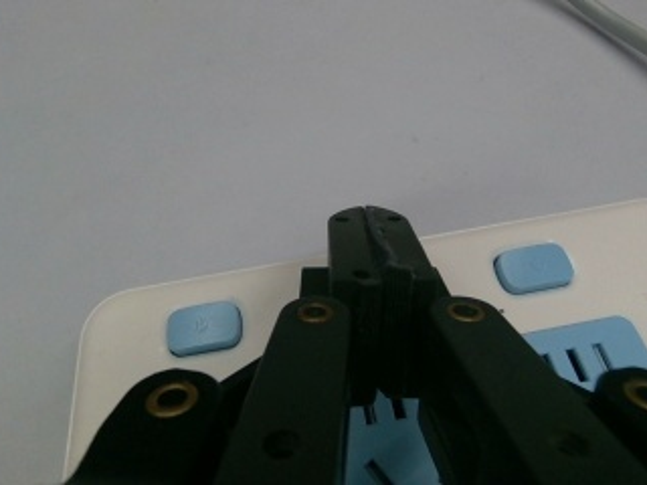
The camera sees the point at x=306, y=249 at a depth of 15.3 centimeters.
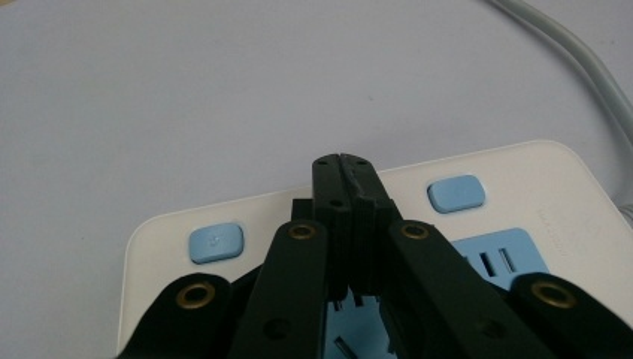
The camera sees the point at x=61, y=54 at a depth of 20.8 centimeters.
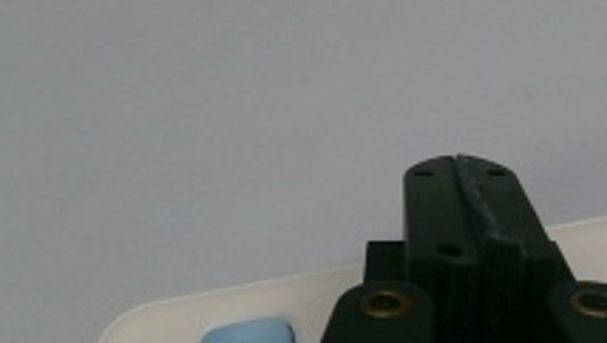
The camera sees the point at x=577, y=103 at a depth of 17.0 centimeters.
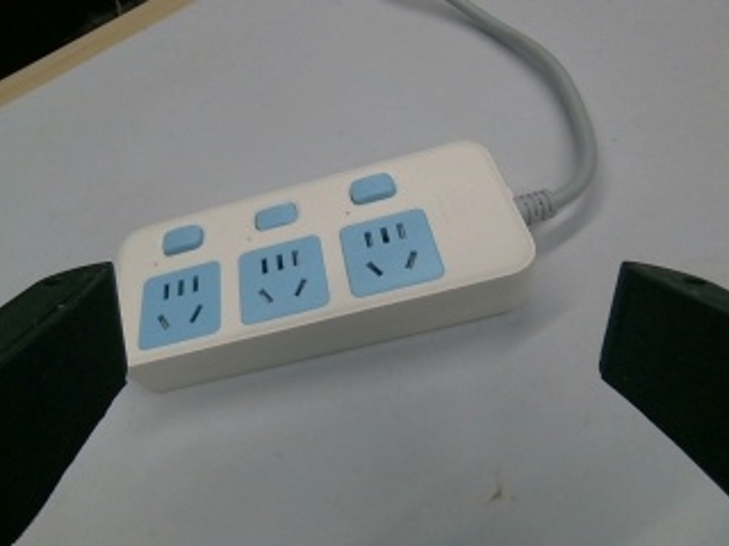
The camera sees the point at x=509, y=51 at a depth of 28.4 centimeters.
